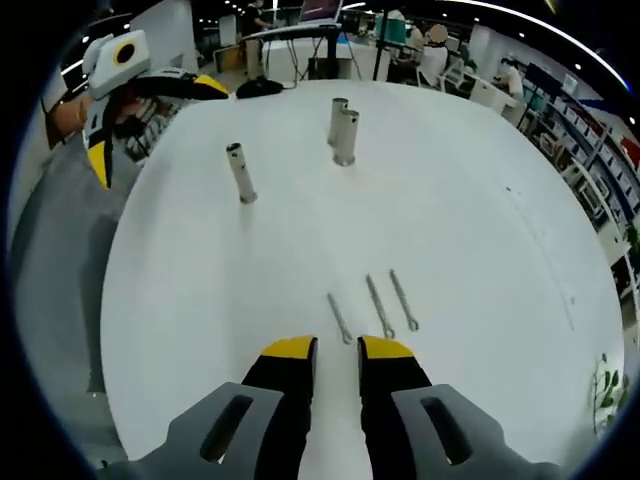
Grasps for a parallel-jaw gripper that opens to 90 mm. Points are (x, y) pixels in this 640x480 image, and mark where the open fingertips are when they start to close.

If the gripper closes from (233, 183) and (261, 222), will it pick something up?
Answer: No

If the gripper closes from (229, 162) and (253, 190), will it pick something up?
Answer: Yes

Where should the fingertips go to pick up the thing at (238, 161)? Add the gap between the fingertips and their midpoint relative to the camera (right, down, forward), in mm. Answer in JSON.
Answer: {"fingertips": [[222, 181], [259, 168]], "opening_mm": 36, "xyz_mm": [-80, -62, 171]}

